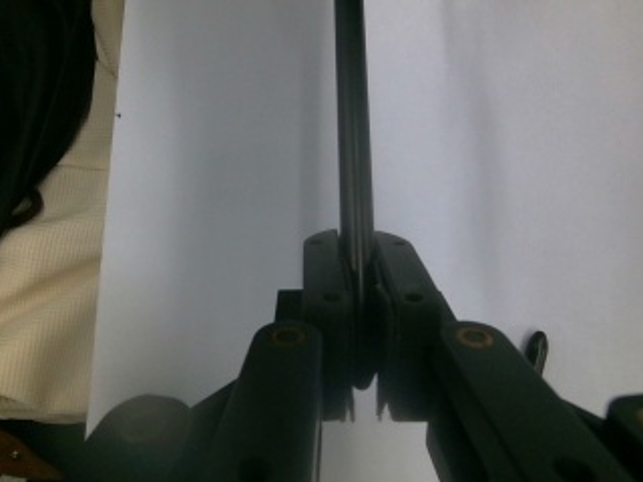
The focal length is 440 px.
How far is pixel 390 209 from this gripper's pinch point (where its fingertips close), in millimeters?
67

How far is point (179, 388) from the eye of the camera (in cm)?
18.0

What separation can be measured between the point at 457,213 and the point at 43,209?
232mm

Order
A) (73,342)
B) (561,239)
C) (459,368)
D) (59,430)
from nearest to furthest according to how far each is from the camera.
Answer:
(459,368) < (561,239) < (73,342) < (59,430)

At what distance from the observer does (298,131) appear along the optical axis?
179mm

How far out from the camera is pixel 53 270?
0.25m

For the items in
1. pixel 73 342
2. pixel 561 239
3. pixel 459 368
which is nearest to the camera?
pixel 459 368

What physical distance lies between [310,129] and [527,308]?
110 mm

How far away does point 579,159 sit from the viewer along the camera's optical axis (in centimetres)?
16.6

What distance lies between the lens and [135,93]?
7.40 inches

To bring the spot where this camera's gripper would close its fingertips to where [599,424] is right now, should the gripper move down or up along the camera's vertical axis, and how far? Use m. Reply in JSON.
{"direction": "down", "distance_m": 0.018}

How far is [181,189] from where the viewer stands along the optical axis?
7.23 inches

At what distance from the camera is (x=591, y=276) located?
0.16 metres

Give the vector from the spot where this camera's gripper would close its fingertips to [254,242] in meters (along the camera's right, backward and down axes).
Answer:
(-0.035, -0.067, -0.006)

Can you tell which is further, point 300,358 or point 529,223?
point 529,223

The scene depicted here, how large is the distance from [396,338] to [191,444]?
38mm

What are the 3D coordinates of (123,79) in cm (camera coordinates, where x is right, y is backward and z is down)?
(-8.7, -18.9, -7.1)

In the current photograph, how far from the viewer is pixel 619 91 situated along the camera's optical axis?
0.543 feet

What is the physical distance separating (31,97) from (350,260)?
0.791ft

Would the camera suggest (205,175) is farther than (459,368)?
Yes

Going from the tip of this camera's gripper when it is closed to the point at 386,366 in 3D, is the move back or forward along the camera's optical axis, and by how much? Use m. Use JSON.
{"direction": "back", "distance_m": 0.033}

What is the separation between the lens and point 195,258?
182 mm

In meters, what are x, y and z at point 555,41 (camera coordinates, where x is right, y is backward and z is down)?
(0.091, -0.169, -0.077)

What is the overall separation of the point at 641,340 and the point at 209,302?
6.50 inches

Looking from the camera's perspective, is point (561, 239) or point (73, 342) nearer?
point (561, 239)

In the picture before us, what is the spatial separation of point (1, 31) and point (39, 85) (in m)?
0.04

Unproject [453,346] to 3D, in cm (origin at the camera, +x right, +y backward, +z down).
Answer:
(2.0, -6.7, 1.6)
